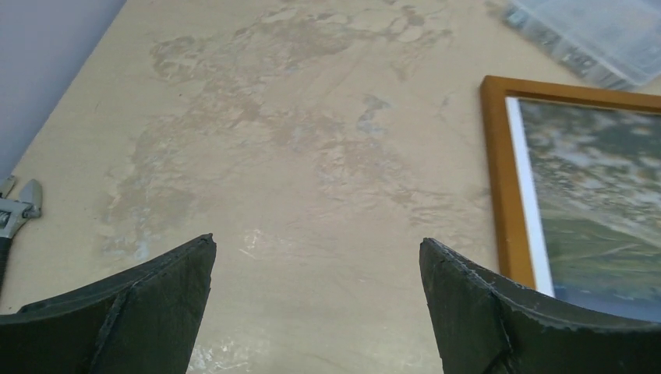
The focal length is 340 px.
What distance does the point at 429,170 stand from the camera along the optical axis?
34.1cm

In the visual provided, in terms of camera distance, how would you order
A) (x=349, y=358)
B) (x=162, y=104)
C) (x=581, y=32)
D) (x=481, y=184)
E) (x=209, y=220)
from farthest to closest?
(x=581, y=32), (x=162, y=104), (x=481, y=184), (x=209, y=220), (x=349, y=358)

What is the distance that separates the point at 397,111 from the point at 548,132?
0.535ft

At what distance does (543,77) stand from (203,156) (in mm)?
415

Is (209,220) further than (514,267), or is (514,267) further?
(209,220)

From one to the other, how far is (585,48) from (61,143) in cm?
60.4

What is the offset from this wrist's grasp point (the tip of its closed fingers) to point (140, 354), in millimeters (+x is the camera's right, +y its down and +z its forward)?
(-45, 20, -58)

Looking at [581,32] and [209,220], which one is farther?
[581,32]

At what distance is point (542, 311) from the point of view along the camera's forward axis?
2.84 inches

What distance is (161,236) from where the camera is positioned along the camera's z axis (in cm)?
29.7

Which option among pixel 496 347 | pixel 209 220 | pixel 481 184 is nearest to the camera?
pixel 496 347

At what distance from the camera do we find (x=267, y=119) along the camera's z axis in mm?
365

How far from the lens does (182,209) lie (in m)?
0.31

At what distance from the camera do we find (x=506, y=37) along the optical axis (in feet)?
1.47

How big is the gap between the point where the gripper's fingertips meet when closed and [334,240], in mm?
154

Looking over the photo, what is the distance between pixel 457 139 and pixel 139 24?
16.87 inches

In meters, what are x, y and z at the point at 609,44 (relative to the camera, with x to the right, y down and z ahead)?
(0.341, -0.182, 0.412)

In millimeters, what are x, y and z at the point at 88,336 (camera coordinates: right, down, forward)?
(-53, 31, 70)

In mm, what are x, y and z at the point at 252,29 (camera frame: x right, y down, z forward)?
(-110, -211, 437)

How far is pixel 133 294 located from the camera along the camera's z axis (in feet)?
0.28

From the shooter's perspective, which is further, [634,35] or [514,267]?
[634,35]

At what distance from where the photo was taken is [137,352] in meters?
0.09

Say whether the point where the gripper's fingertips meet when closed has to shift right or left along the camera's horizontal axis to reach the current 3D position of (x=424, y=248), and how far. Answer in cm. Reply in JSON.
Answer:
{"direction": "right", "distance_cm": 4.6}

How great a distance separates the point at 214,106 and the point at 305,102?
10.1 cm

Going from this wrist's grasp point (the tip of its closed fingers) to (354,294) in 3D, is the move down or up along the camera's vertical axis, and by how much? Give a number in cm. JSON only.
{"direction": "down", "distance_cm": 6.2}

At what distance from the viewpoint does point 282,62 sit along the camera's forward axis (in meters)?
0.41

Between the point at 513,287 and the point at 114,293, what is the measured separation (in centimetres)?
10.4
